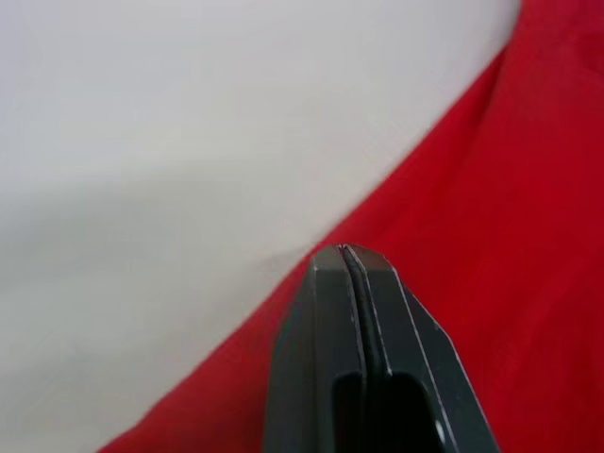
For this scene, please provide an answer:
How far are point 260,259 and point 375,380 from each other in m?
0.06

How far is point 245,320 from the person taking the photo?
102 millimetres

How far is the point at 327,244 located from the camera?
11.3cm

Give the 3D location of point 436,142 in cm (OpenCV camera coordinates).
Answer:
(4.6, -2.9, 12.8)

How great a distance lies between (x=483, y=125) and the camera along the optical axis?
0.13 metres

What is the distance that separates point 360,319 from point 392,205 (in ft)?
0.18

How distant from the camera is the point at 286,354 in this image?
6.2cm

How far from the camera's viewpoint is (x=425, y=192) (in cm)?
11.4

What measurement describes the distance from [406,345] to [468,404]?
1.2 centimetres

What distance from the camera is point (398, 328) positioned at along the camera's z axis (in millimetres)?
62

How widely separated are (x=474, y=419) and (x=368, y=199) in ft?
0.25

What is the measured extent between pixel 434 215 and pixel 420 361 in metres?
0.06

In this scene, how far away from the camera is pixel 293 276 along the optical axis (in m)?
0.11

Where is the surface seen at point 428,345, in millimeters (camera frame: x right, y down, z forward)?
(21, 20, 60)

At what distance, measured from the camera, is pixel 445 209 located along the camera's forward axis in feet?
0.36

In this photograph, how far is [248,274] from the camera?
4.21 inches

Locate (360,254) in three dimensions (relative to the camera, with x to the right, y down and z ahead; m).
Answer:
(0.012, 0.006, 0.079)
